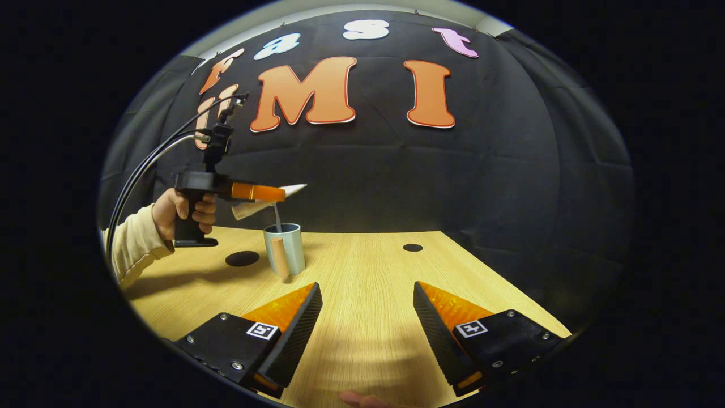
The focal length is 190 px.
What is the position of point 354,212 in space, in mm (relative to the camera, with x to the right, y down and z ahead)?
(-30, 14, 560)

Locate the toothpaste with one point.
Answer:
(248, 209)

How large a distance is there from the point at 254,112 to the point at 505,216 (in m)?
0.95

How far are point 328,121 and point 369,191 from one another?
26.8cm

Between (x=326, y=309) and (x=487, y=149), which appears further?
(x=487, y=149)

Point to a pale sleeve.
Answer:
(133, 246)

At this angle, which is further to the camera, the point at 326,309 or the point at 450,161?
the point at 450,161

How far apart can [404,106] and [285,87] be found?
0.39 meters

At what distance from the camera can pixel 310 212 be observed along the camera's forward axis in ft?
1.84

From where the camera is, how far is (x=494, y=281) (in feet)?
0.81

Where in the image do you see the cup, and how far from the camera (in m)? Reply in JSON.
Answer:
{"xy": [289, 246], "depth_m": 0.307}

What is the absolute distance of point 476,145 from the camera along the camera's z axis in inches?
18.50

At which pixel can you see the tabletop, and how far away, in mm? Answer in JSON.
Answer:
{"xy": [368, 266], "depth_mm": 363}

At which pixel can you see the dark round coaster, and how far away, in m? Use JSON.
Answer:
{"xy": [242, 259], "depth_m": 0.355}

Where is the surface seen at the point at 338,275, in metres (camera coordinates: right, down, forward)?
(-0.049, 0.146, 0.328)

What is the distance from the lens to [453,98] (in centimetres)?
41.8

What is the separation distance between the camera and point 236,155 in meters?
0.49

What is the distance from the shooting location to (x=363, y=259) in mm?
398

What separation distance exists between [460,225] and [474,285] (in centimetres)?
35.5

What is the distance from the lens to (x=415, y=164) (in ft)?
1.65

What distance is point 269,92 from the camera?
413 mm
